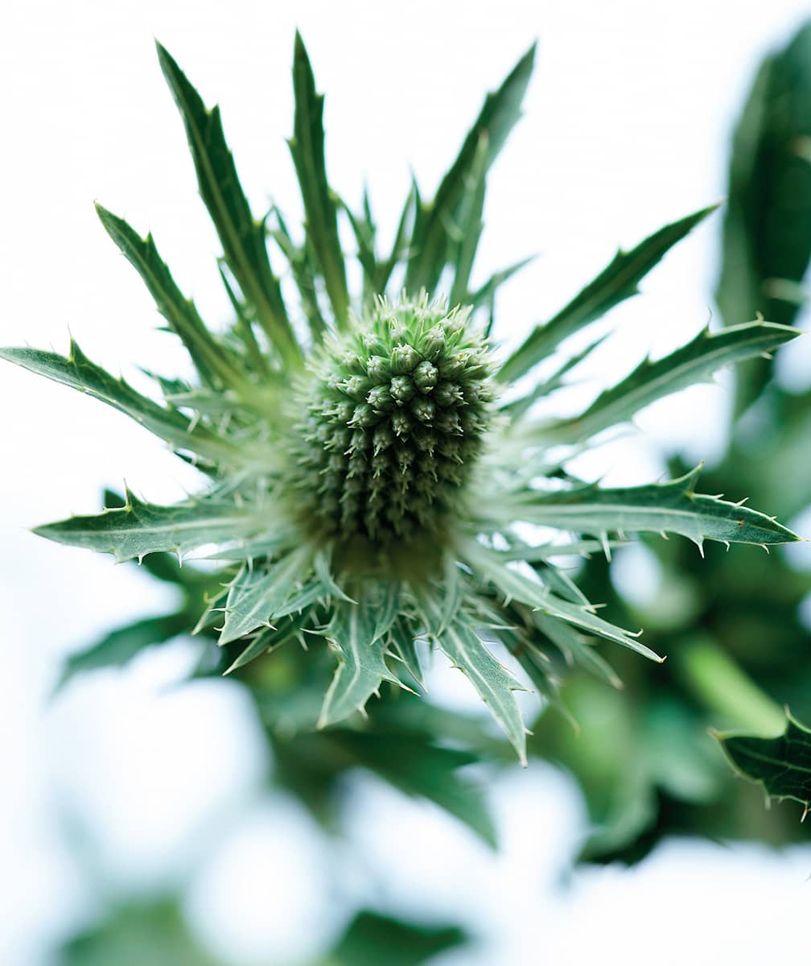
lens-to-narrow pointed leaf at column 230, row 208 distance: 11.3 centimetres
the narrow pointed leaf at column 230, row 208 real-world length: 3.0 centimetres
